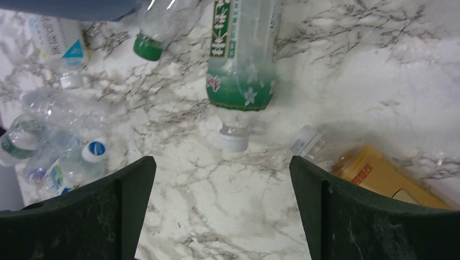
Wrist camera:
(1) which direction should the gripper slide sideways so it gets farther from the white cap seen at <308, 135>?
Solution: left
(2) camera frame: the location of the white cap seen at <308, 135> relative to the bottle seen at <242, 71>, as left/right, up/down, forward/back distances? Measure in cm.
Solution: right 5.5; down 5.3; forward 0.2
